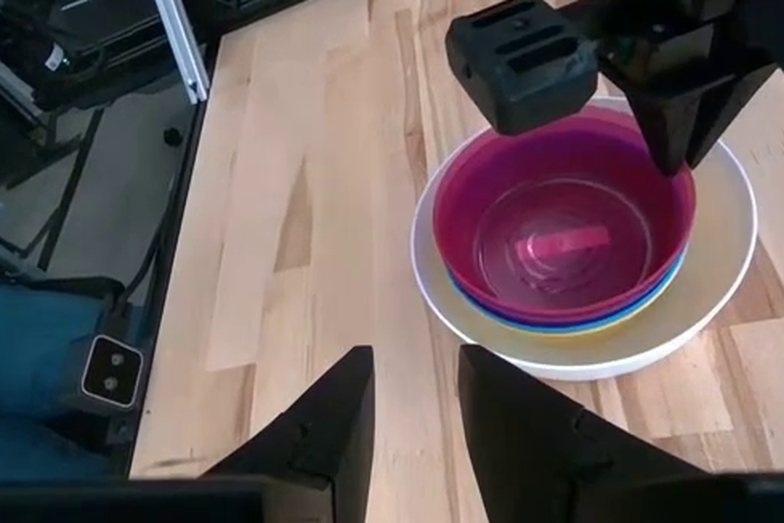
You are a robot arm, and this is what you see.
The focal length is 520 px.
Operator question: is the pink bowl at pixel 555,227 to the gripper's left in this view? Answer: No
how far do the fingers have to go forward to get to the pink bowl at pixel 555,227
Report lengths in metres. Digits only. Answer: 0.185
